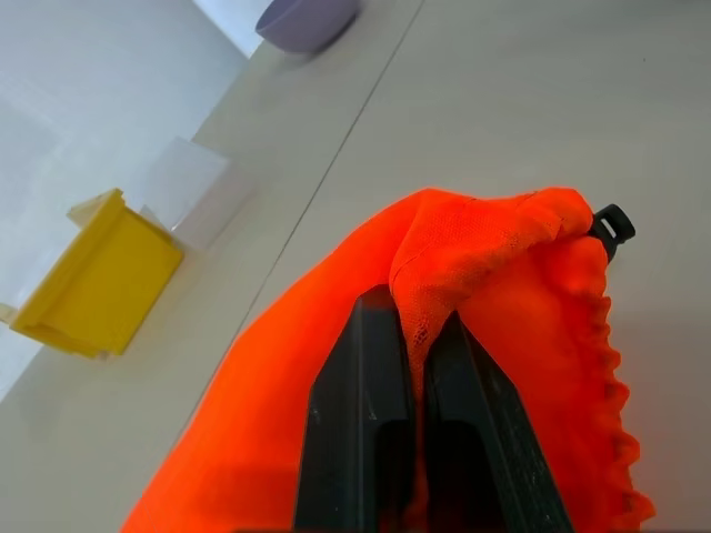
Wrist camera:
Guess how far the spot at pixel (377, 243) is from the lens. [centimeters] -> 11.1 centimeters
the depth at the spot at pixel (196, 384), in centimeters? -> 26.6 centimeters
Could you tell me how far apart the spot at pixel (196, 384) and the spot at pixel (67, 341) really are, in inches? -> 6.8 inches
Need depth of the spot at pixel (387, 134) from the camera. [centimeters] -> 29.2 centimeters
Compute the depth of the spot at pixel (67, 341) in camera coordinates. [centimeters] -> 36.2 centimeters
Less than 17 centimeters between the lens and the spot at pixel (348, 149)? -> no
